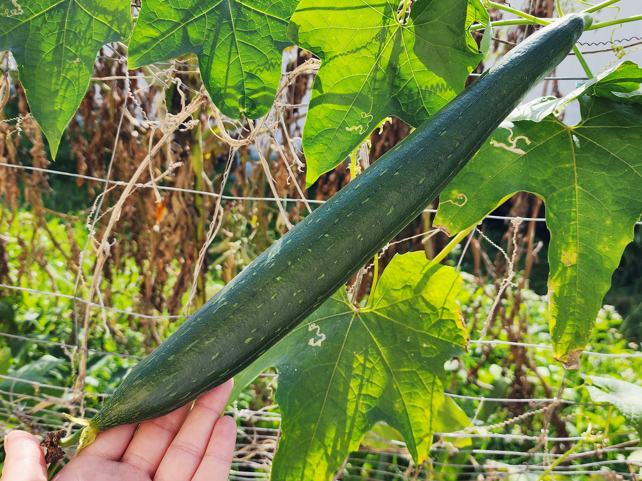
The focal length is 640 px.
Depth estimate for the long green gourd @ (330, 241), please.
[A] 15.5 inches
[B] 29.4 inches
[C] 55.7 inches
[D] 8.2 inches
=> A
Width of the long green gourd @ (330, 241) please.
[A] 1.7 inches
[B] 1.2 inches
=> A
Along whichever side is longest, how long is the long green gourd @ (330, 241)?
[A] 24.7 inches
[B] 36.8 inches
[C] 16.5 inches
[D] 54.9 inches
=> C
